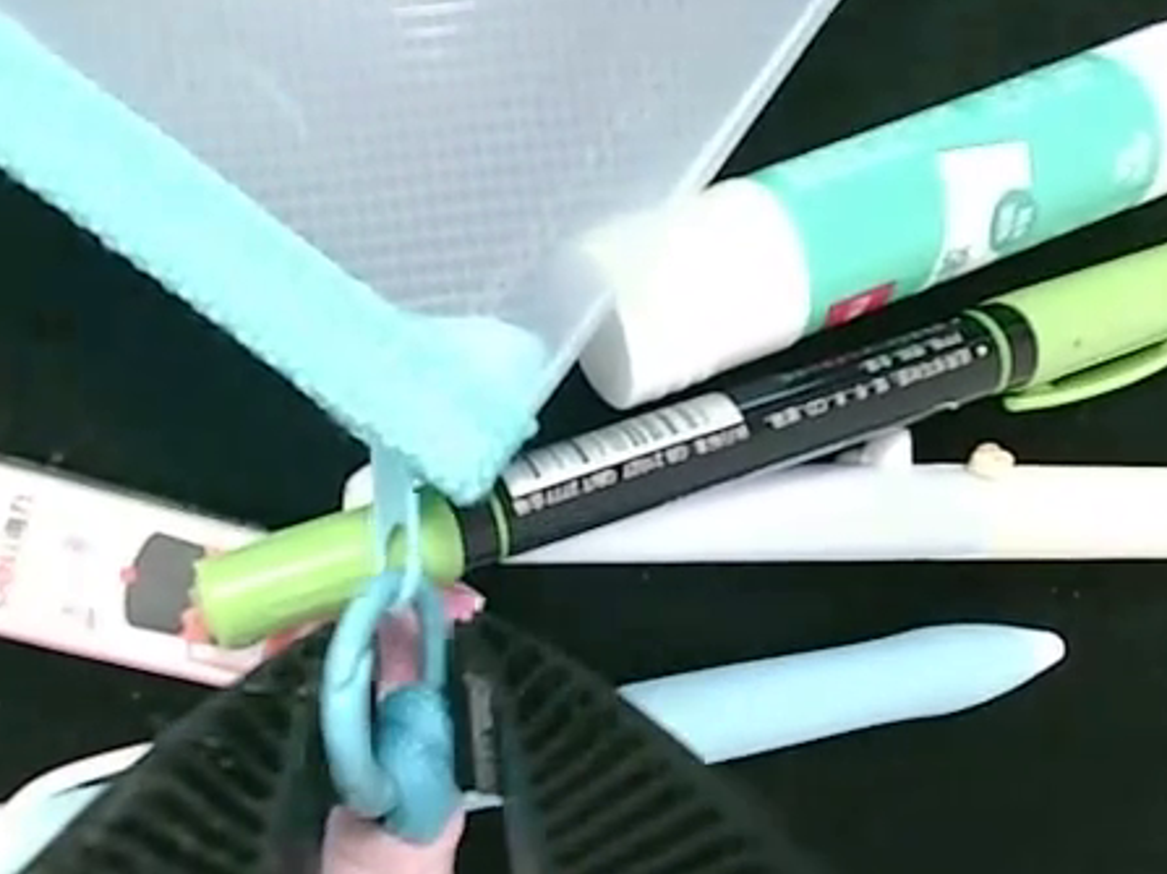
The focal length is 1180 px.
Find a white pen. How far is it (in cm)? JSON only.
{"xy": [993, 507], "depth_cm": 15.1}
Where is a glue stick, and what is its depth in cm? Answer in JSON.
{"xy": [789, 251], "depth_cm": 13.3}
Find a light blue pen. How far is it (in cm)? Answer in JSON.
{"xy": [776, 703], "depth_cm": 14.9}
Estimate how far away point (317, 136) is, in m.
0.133
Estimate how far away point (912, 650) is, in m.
0.155
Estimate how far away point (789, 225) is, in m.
0.133
